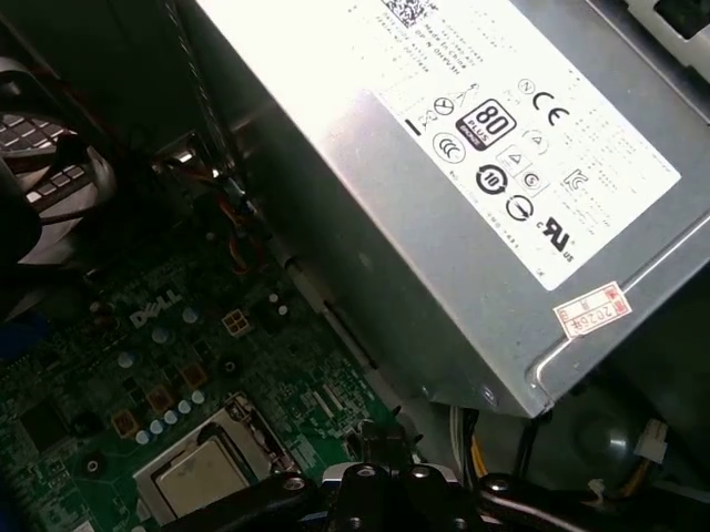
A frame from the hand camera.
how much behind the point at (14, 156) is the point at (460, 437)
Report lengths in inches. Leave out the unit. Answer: 2.4
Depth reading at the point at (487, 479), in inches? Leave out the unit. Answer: 4.2
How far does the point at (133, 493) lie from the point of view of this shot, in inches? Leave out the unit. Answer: 7.8
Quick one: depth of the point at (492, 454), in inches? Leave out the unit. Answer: 8.9
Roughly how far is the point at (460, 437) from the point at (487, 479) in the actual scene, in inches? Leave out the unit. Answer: 4.0
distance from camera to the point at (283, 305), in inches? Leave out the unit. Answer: 8.4
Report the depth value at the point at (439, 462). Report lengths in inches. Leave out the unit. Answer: 8.6
